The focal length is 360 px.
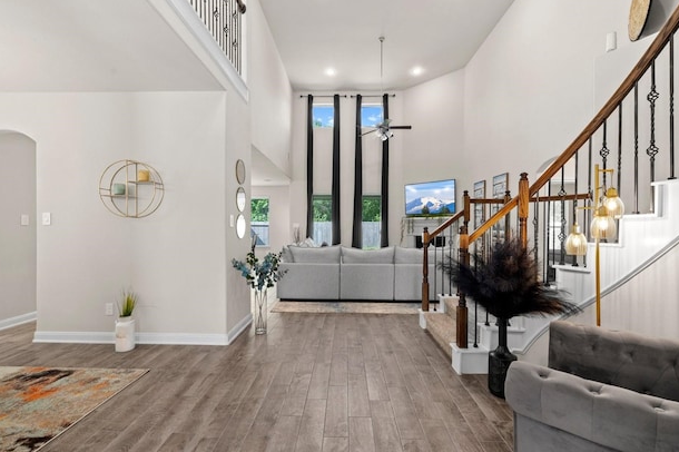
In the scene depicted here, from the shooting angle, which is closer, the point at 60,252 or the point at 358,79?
the point at 60,252

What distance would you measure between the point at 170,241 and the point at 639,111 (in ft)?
16.5

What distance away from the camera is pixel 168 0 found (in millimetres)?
2525

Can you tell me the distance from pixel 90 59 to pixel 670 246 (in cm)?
447

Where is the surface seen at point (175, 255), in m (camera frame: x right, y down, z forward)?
(-1.80, 0.32, 3.93)

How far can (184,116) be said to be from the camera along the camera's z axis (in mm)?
3911

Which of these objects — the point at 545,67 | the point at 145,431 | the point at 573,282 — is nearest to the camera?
the point at 145,431

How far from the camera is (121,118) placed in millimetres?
3924

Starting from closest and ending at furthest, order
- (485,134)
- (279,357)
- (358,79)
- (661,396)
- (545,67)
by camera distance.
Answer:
(661,396), (279,357), (545,67), (485,134), (358,79)

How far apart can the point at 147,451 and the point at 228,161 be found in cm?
285

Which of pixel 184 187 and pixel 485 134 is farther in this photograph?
pixel 485 134

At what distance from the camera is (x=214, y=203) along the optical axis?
392cm

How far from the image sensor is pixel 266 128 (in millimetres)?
6231

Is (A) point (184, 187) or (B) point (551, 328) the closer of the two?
(B) point (551, 328)

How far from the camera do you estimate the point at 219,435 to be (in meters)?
2.18

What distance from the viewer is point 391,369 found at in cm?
323

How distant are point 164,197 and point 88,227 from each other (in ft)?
2.96

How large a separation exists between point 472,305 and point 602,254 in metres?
1.66

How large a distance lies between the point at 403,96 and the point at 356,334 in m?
7.65

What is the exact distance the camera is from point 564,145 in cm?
484

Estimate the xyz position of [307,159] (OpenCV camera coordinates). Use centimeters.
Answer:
(-88, -183, 997)

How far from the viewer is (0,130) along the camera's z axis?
398 centimetres

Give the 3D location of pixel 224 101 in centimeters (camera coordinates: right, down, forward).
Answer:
(-126, -135, 392)
